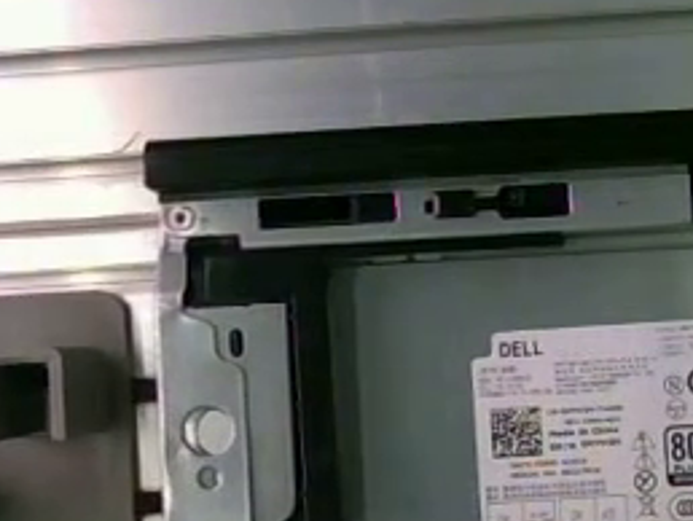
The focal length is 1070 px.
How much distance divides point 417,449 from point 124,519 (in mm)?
189

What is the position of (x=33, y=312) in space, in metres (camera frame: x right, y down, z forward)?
(-0.110, 0.019, 0.378)

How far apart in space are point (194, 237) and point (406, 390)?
0.052 meters

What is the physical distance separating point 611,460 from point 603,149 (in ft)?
0.204

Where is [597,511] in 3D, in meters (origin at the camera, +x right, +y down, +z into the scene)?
(0.051, 0.051, 0.210)

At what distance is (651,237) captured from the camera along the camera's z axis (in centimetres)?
21.1

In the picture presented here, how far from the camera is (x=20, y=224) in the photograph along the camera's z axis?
387 mm

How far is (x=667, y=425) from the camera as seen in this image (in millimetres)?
210

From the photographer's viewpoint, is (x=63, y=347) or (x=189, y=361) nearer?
(x=189, y=361)

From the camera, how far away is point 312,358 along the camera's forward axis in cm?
20.6

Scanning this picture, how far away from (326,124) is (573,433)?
0.197 m

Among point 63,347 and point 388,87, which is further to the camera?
point 388,87

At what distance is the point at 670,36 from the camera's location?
37.7 centimetres

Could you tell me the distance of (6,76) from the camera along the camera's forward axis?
39.2 centimetres

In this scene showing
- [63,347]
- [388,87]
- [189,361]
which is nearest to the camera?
[189,361]

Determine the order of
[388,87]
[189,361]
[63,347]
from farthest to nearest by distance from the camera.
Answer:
[388,87] > [63,347] > [189,361]

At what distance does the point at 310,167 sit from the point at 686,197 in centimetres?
7.3

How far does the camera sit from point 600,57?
378 millimetres

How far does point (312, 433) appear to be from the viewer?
0.204 meters

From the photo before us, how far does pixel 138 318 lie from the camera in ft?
1.247

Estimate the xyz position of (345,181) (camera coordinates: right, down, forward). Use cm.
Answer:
(0.0, -1.5, 20.9)

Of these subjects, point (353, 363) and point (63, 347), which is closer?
point (353, 363)

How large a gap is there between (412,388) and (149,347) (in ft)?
0.604
